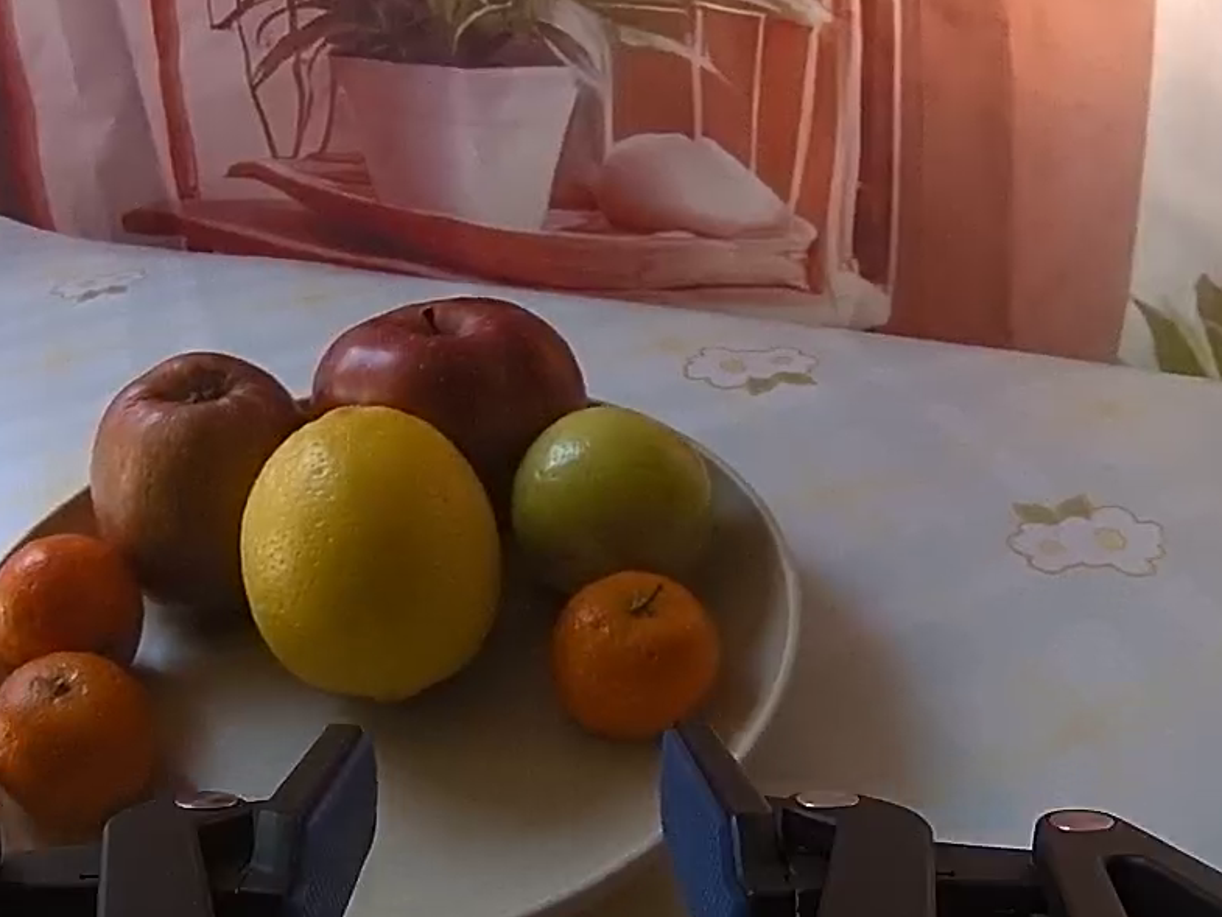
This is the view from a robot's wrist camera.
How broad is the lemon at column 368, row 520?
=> Roughly 5.4cm.
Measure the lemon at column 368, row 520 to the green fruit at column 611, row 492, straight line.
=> I'd say 5.6cm.
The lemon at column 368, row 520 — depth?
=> The depth is 22.8cm.
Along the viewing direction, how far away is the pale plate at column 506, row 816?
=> About 22.4cm from the camera.
